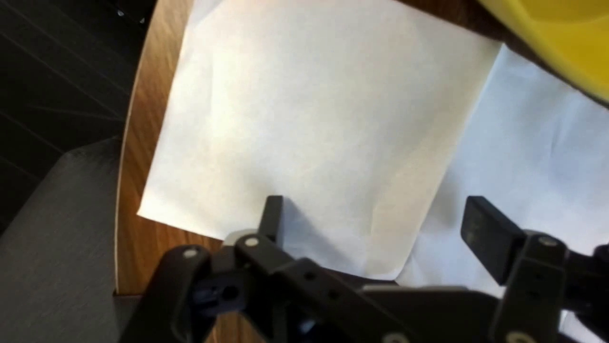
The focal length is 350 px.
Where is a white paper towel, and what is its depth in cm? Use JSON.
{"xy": [326, 88], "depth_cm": 14.9}
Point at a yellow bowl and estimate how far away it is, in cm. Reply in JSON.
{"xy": [561, 26], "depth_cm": 14.6}
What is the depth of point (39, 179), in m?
1.178
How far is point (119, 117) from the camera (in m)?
1.132
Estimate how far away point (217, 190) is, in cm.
15.7
